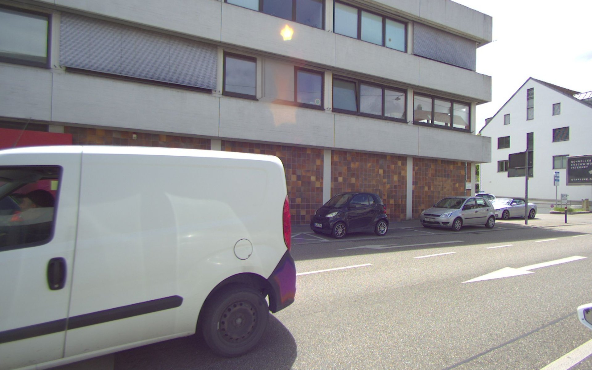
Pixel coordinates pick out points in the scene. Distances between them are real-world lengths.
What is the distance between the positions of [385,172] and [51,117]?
14121 millimetres

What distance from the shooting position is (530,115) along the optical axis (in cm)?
3977

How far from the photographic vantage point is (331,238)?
9899 mm

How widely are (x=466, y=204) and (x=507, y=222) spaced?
424 cm

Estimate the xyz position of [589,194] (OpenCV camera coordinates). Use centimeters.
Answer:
(3284, 80, 3419)

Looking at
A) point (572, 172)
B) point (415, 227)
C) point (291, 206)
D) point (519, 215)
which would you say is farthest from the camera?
point (572, 172)

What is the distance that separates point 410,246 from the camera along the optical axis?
8.49 m

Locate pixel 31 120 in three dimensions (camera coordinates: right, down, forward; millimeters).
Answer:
(-8741, -2111, 9956)

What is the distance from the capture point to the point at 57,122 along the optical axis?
33.5ft

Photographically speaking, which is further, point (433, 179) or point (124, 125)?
point (433, 179)

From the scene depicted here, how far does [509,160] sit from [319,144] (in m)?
11.9

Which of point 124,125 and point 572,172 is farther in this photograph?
point 572,172

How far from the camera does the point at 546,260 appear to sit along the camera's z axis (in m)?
6.63

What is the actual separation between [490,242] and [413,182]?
7.93 m

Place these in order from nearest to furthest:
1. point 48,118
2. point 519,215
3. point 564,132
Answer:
point 48,118
point 519,215
point 564,132

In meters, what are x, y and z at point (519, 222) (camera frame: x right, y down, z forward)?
(11.40, 1.75, 15.64)

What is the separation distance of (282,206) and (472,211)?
43.8 feet

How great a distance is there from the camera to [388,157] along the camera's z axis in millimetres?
16226

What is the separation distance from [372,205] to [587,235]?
769 cm

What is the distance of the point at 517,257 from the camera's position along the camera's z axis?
688cm

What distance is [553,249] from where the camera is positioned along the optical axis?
8.14 m

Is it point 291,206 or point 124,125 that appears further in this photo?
point 124,125

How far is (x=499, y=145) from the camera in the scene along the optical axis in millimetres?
43317
